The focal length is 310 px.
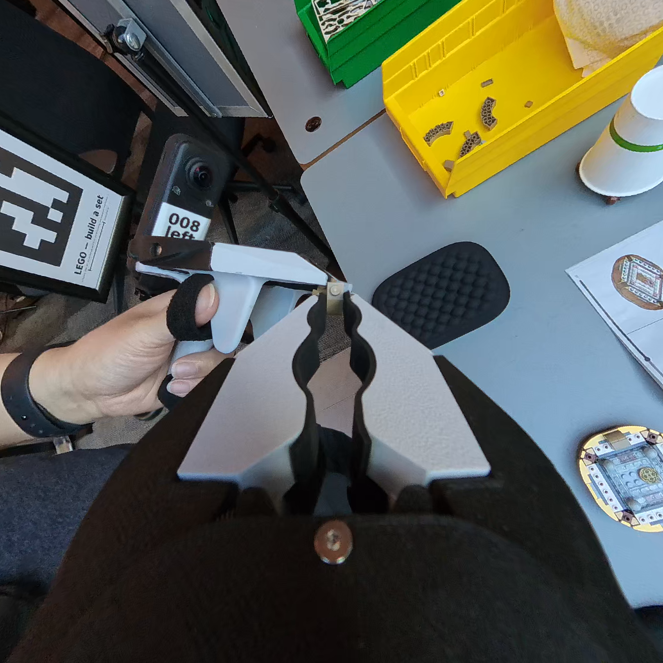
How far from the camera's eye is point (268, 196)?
28.61 inches

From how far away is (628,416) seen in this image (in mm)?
355

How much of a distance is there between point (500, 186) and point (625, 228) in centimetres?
16.3

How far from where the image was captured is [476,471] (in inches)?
2.54

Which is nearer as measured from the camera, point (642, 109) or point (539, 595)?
point (539, 595)

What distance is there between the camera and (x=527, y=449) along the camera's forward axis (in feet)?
0.224

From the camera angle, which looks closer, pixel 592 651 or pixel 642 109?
pixel 592 651

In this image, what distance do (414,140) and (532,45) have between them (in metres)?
0.238

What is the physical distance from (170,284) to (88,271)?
1.688ft

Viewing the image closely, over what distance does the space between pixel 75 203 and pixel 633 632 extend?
789mm

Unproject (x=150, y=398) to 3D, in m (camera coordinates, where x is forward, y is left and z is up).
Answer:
(0.227, 0.126, -0.046)

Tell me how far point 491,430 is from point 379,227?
1.613 ft

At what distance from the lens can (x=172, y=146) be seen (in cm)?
22.2

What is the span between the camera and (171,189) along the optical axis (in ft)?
0.745

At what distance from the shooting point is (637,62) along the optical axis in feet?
1.136

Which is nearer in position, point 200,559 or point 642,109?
point 200,559

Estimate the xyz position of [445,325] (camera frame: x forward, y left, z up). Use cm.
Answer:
(43.4, -16.1, 1.1)

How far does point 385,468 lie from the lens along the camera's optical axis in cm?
7.0

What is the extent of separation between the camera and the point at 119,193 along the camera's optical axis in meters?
0.641

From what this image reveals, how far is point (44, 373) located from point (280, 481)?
221 mm

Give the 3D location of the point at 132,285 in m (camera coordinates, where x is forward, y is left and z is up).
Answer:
(1.812, 1.124, 0.271)
